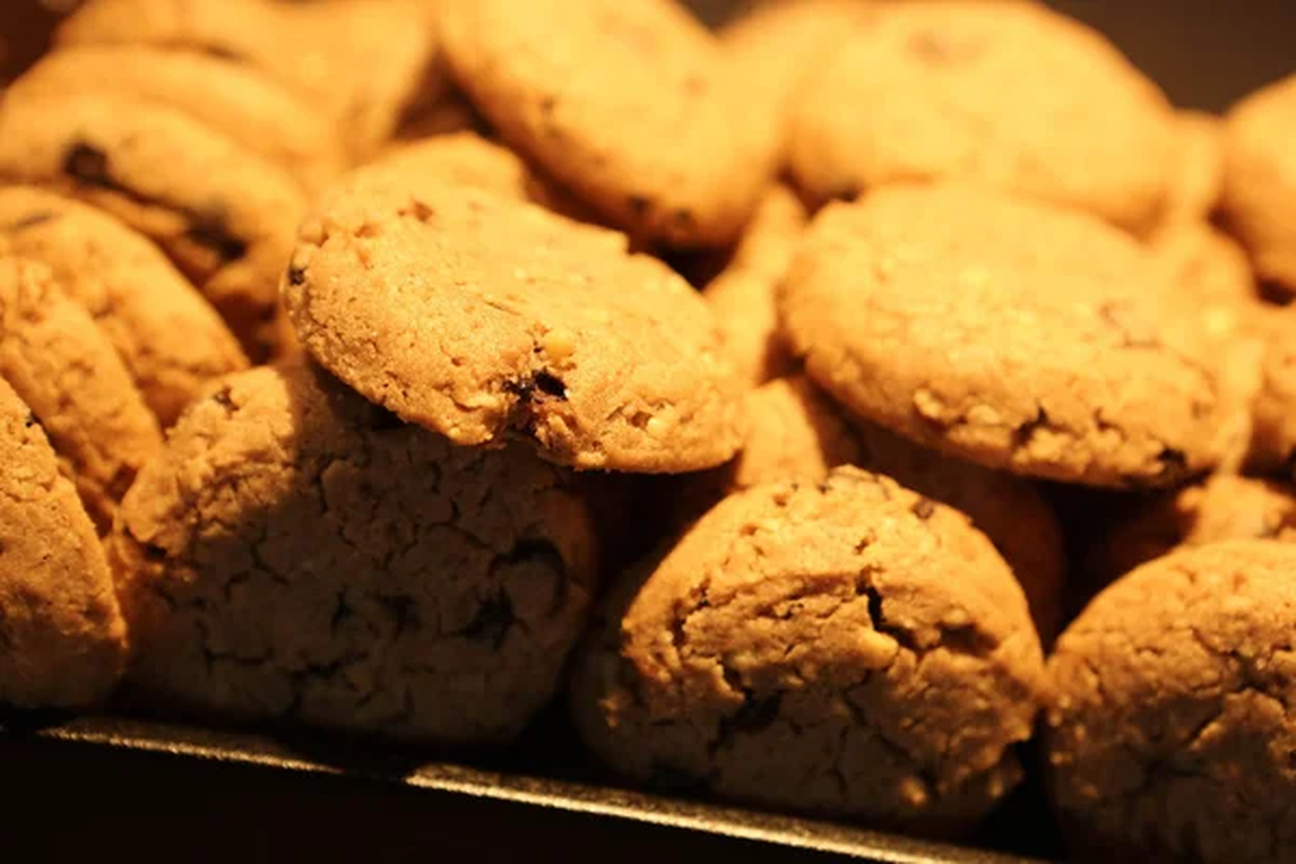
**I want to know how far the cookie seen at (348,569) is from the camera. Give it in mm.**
Roughly 220mm.

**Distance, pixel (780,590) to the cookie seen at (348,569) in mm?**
Roughly 53mm.

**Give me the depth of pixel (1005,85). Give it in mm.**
Roughly 282mm.

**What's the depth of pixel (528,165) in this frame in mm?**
Roughly 255mm.

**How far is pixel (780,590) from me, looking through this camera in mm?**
Roughly 211mm.

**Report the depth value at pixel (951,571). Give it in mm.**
Roughly 213mm.

